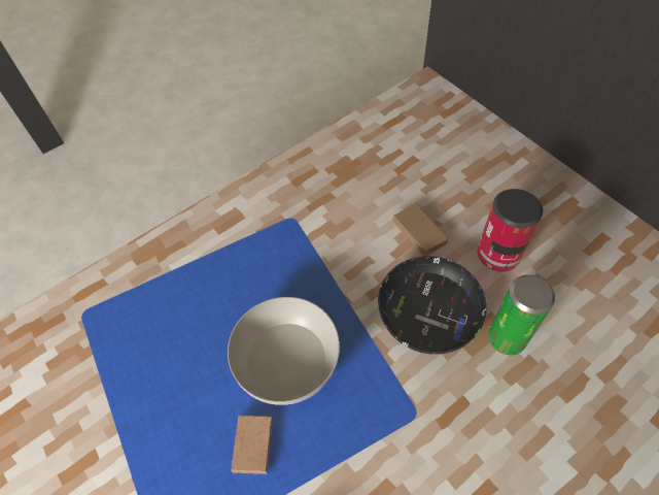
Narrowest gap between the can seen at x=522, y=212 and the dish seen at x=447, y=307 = 42mm
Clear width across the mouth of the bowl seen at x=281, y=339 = 144mm
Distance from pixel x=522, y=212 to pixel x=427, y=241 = 156mm
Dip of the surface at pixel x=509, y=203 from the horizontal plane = 0 degrees
